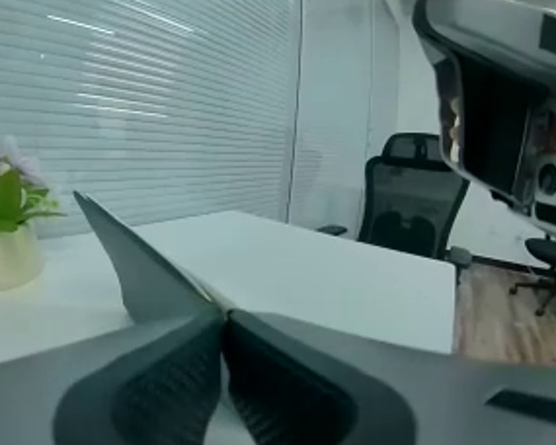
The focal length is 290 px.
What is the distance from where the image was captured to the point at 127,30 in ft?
1.54

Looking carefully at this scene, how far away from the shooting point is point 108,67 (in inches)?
18.27

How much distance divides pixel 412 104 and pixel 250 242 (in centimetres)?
273.7

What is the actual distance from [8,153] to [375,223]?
147.3cm

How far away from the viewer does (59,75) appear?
389 mm

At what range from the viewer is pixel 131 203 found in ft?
1.94

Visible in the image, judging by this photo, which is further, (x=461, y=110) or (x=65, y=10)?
(x=65, y=10)

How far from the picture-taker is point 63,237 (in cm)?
45.2

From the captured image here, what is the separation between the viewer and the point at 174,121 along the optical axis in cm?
63.6

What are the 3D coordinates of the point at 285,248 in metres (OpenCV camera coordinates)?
(0.016, 0.053, 0.594)

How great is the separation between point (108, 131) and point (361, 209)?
189.3 centimetres

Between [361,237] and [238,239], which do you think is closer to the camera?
[238,239]

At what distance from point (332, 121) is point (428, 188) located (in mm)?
555

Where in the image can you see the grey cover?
(129,260)

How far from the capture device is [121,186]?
561 mm

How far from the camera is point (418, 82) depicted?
8.519 ft

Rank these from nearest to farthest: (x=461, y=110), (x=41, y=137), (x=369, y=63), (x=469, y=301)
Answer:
(x=461, y=110), (x=41, y=137), (x=369, y=63), (x=469, y=301)

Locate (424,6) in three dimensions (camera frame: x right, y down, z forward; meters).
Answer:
(0.078, -0.101, 0.117)
